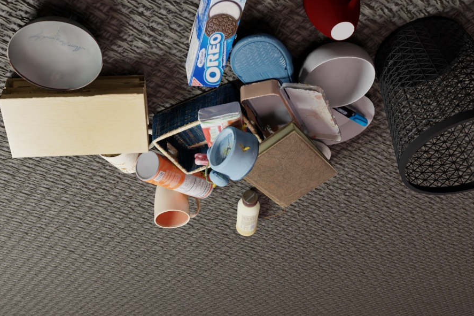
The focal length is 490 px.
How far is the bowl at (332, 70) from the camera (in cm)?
88.6
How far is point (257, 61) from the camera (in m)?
0.842
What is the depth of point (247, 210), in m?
1.248
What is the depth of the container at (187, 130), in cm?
98.6
